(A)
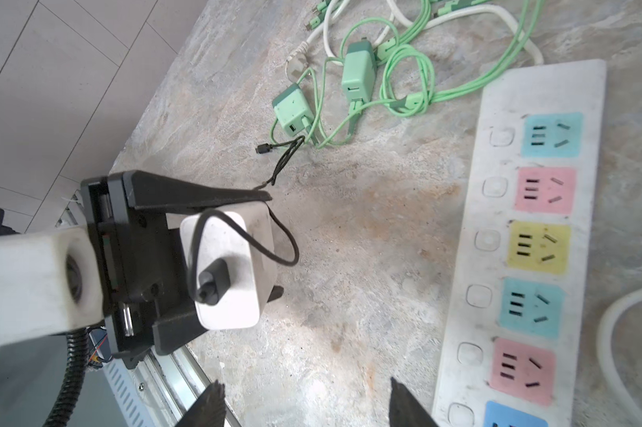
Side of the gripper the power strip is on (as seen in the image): right
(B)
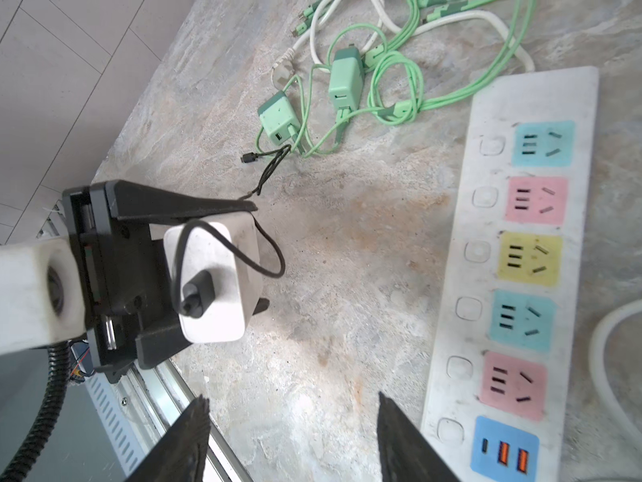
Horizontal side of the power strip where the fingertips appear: left
